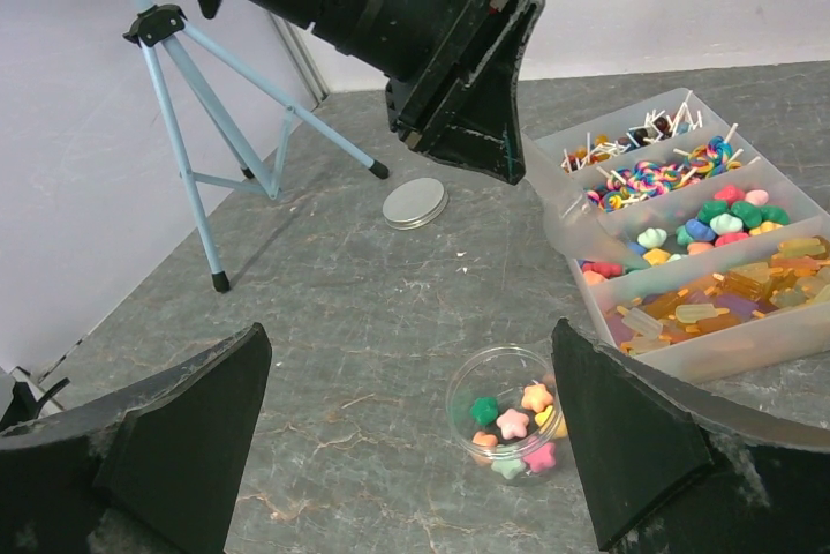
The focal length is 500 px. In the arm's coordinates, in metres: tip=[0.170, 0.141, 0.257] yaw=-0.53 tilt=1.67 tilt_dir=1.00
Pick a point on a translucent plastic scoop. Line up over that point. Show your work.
Translucent plastic scoop: pixel (578, 237)
Where the gripper would land: below the picture
Gap right in the picture ≈ 0.069 m
Gap up in the picture ≈ 0.187 m
Picture right, in the arm's axes = (cos(yaw), sin(yaw)) = (cos(-0.53), sin(-0.53)) = (0.863, -0.506)
Picture up, in the arm's axes = (-sin(yaw), cos(yaw)) = (0.506, 0.863)
Move = gap right * picture right + gap up * picture up = 0.069 * (0.863, -0.506) + 0.187 * (0.506, 0.863) = (0.154, 0.126) m
Target = tip + move = (0.170, 0.141) + (0.154, 0.126) = (0.324, 0.267) m
Length of the move = sqrt(0.154^2 + 0.126^2) = 0.199 m
Lined up before moving (within 0.02 m)? 0.199 >= 0.02, so no
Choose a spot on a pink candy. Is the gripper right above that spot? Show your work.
Pink candy: pixel (727, 239)
Where the gripper would land: below the picture
Gap right in the picture ≈ 0.180 m
Gap up in the picture ≈ 0.202 m
Picture right, in the arm's axes = (cos(yaw), sin(yaw)) = (cos(-0.53), sin(-0.53)) = (0.863, -0.506)
Picture up, in the arm's axes = (-sin(yaw), cos(yaw)) = (0.506, 0.863)
Move = gap right * picture right + gap up * picture up = 0.180 * (0.863, -0.506) + 0.202 * (0.506, 0.863) = (0.258, 0.083) m
Target = tip + move = (0.170, 0.141) + (0.258, 0.083) = (0.428, 0.224) m
Length of the move = sqrt(0.258^2 + 0.083^2) = 0.271 m
Lined up (within 0.02 m)? 0.271 >= 0.02, so no
